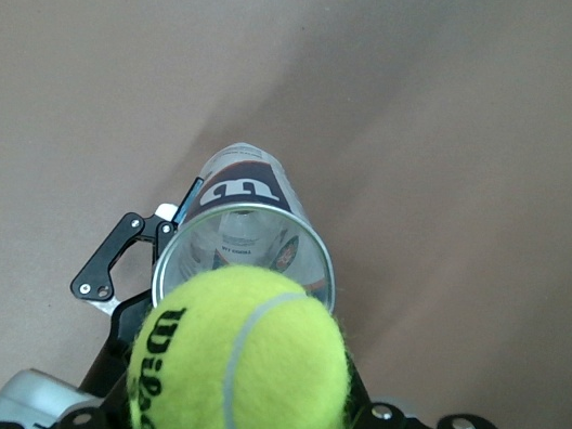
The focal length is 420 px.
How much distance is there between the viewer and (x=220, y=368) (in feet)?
0.360

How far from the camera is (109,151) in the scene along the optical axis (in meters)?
0.346

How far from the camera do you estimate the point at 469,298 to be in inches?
17.11

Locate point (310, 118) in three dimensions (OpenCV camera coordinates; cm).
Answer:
(2.0, -8.2, 35.9)

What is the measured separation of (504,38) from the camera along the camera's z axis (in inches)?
14.10

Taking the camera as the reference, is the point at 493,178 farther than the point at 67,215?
Yes

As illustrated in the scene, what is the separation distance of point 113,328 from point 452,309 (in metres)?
0.338

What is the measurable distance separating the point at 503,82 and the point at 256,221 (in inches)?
12.18

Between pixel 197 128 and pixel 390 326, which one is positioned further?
pixel 390 326

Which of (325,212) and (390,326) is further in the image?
(390,326)

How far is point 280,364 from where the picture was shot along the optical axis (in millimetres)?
113

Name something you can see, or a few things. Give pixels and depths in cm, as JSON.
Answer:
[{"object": "ball", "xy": [236, 372], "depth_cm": 11.0}]

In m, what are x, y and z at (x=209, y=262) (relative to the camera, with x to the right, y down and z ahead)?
(-0.031, 0.019, 0.169)

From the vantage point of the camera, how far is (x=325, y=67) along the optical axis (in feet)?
1.141

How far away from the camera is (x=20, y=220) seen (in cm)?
35.3

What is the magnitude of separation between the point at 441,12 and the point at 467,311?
289 mm

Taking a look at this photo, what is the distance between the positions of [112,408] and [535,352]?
487 mm

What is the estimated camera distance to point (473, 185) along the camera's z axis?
396mm
